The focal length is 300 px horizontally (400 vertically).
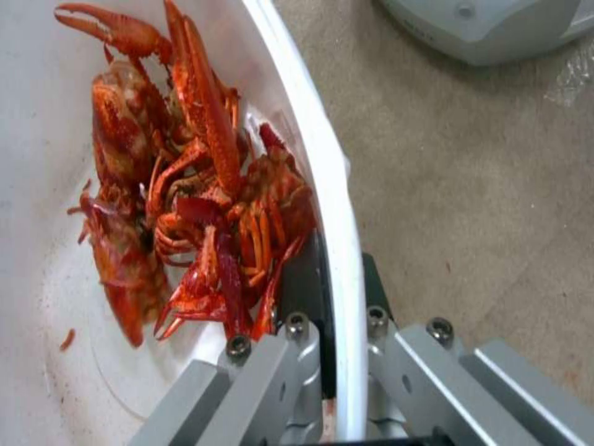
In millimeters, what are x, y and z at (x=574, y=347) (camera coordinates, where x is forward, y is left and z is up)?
(554, -511, -173)

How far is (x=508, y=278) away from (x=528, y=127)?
22.4 cm

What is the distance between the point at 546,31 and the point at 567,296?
14.00 inches

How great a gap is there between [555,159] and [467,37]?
9.86 inches

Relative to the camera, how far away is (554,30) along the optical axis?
1.621 feet

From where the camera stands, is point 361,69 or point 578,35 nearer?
point 578,35

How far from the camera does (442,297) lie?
0.635 m

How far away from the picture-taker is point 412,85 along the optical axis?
671 millimetres

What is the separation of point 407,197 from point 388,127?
12.9cm

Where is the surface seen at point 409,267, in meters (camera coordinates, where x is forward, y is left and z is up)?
(0.662, -0.247, -0.074)

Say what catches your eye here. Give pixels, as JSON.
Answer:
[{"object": "white container", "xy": [337, 204]}]

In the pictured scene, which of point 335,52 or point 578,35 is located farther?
point 335,52

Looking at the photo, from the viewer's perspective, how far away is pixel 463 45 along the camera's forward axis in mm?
539

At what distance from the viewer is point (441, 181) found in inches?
25.26

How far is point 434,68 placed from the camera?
2.142ft

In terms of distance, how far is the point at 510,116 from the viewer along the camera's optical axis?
1.954ft

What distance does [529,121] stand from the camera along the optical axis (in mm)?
583
